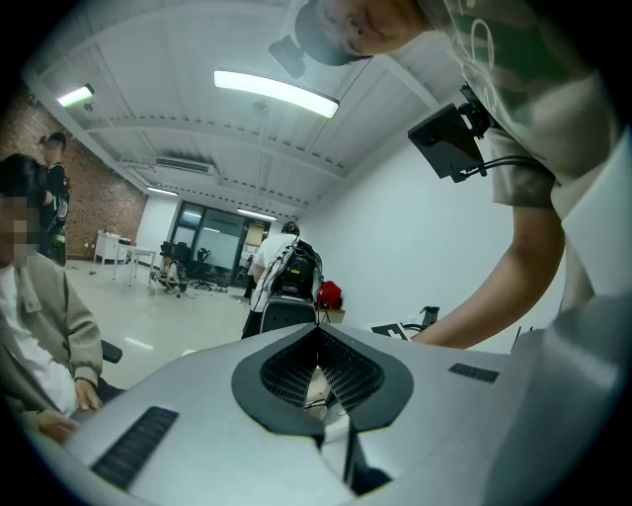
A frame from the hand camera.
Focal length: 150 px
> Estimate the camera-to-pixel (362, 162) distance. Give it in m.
1.79 m
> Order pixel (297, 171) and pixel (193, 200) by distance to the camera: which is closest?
pixel (297, 171)
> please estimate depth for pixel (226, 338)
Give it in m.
1.57 m
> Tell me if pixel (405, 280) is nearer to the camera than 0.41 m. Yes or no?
no
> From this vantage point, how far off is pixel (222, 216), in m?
3.37 m
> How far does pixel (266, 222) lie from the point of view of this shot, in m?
3.63 m
